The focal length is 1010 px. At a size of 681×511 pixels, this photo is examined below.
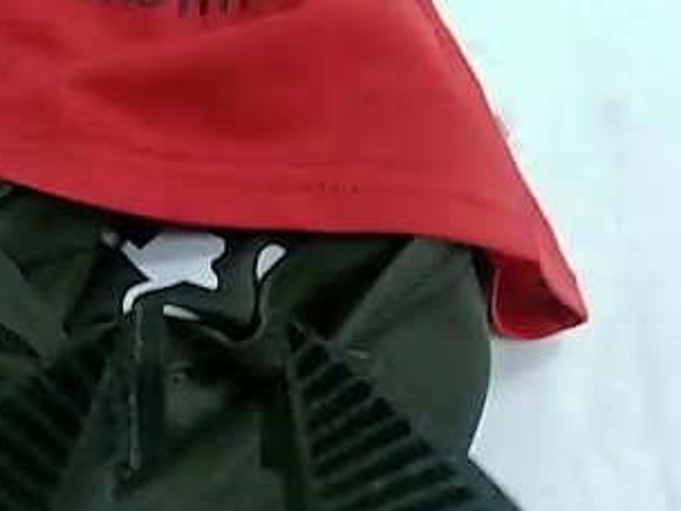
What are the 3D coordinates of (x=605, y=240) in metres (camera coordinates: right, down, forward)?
(0.084, -0.005, 0.337)

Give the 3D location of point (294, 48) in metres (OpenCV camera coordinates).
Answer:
(-0.012, -0.053, 0.258)

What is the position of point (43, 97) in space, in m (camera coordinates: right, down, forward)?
(-0.081, -0.043, 0.266)

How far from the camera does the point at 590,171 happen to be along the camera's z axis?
354mm

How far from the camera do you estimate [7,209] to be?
0.250m

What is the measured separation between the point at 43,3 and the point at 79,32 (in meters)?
0.016

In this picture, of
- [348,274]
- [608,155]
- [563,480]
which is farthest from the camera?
[608,155]

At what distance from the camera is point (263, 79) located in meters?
0.259

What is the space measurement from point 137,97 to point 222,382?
8.4 cm

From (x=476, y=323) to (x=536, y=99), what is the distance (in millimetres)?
148

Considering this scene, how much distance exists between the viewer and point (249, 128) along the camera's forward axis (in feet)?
0.855

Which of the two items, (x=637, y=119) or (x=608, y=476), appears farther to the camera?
(x=637, y=119)

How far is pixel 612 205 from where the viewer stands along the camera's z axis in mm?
346

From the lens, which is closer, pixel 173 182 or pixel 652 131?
pixel 173 182

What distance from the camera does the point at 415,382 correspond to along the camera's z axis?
0.238m

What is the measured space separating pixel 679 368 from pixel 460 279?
0.100 m

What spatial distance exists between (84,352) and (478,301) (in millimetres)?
145

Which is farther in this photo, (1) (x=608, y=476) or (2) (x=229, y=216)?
(1) (x=608, y=476)

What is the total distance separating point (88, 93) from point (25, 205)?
0.035m

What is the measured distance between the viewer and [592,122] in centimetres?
36.7

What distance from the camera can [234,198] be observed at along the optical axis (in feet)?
0.823

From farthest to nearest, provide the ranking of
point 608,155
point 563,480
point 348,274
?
point 608,155 > point 563,480 > point 348,274

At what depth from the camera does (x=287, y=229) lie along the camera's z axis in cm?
24.7
